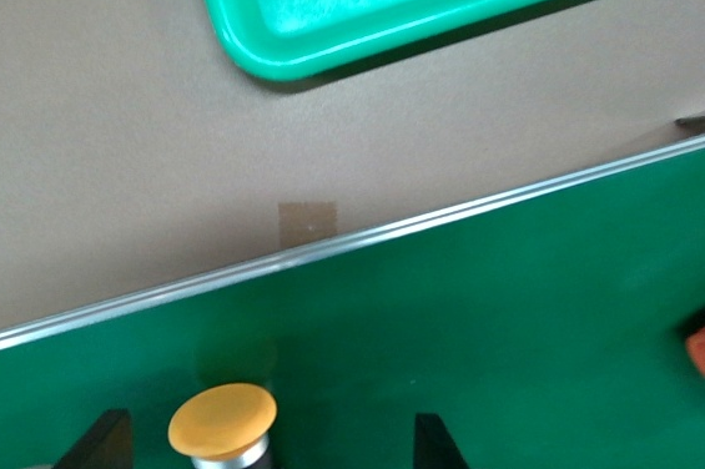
If we only count the gripper's forward direction, how far is the green tray @ (296, 11) from the fingertips? Reply in plain English.
Answer: To be level with the green tray @ (296, 11), the gripper must still advance 8.2 centimetres.
Is the yellow button @ (218, 423) right of the gripper or left of it? Reply in plain English.
Answer: Relative to the gripper, the yellow button @ (218, 423) is on the left.
Relative to the gripper, how far over to the left or right is the green tray @ (296, 11)? Reply in plain English.
Answer: The TCP must translate sideways to align with the green tray @ (296, 11), by 0.6 centimetres right.
